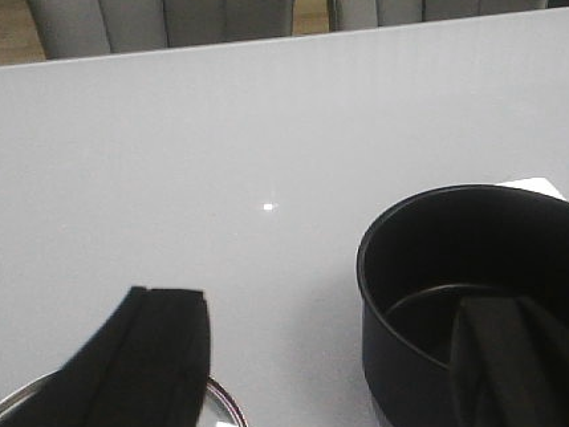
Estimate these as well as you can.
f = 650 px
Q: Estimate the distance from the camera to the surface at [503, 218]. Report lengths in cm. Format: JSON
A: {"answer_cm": 42.6}
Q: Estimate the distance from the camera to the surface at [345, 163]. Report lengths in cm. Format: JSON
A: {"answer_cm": 61.9}
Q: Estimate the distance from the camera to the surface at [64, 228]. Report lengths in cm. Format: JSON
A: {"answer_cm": 56.3}
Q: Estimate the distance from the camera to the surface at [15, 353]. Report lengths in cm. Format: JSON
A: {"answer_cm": 45.7}
